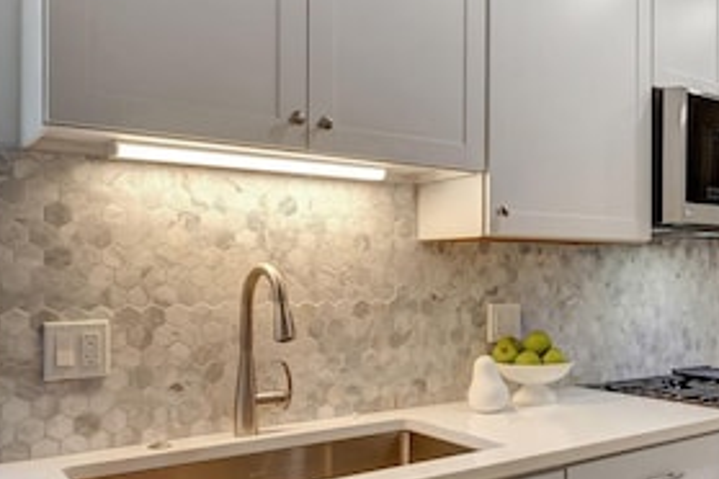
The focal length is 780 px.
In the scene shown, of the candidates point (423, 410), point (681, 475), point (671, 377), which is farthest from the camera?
point (671, 377)

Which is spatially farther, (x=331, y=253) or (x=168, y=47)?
(x=331, y=253)

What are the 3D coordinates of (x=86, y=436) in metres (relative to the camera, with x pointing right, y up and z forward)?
(-0.53, -0.41, 1.75)

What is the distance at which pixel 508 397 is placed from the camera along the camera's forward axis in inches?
80.8

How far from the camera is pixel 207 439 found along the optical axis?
182 cm

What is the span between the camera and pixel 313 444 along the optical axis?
186 centimetres

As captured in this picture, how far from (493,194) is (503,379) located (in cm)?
53

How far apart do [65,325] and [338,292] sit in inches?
23.5

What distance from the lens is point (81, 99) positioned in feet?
4.91

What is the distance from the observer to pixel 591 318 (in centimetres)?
244

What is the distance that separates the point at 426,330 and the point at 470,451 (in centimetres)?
48

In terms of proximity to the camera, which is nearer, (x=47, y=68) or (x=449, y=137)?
(x=47, y=68)

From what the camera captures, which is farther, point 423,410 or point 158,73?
point 423,410

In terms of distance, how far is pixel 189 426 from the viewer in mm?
1838

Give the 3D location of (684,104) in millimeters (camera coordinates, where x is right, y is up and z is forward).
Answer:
(933, 393, 2123)

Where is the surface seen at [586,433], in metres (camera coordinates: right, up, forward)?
(0.52, -0.44, 1.69)

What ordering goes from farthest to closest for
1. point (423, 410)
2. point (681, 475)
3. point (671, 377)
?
point (671, 377)
point (423, 410)
point (681, 475)

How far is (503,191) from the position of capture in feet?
6.27

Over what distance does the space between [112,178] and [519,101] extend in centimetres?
94

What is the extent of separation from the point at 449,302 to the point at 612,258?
668mm

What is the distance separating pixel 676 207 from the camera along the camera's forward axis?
6.94ft

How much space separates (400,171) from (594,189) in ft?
1.80

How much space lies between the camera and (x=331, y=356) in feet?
6.56
